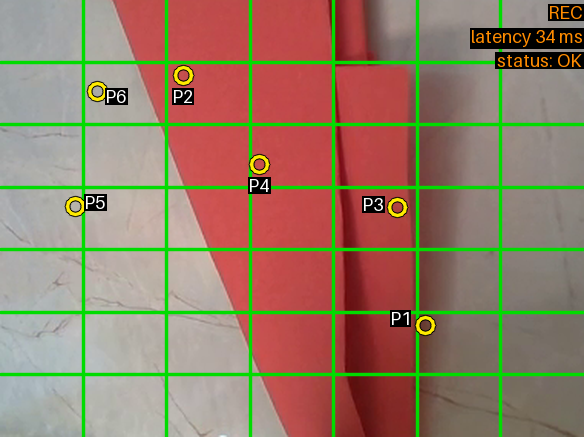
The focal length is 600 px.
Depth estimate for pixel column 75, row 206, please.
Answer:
0.125 meters
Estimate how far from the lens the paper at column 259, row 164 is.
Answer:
0.088 meters
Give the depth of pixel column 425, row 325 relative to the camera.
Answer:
0.077 meters
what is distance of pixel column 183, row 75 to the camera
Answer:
0.095 meters
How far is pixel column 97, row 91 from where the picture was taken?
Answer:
0.115 meters
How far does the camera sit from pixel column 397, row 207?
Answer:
0.075 meters
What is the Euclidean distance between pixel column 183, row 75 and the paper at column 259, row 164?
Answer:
0.020 meters
